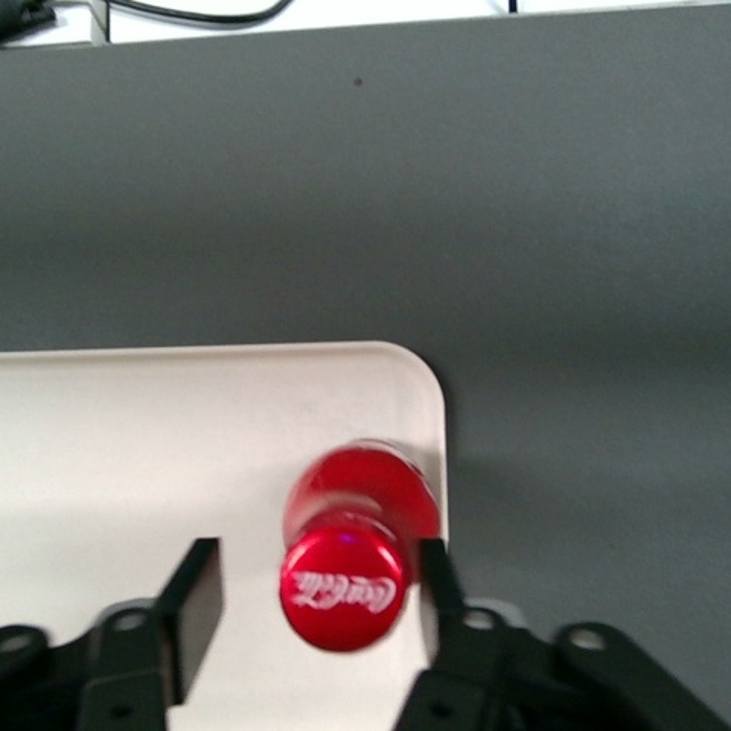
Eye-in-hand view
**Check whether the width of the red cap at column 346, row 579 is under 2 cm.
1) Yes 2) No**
2

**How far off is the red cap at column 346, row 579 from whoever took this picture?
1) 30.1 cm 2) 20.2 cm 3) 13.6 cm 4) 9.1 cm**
3

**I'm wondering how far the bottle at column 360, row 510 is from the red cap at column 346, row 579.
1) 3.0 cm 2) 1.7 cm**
2

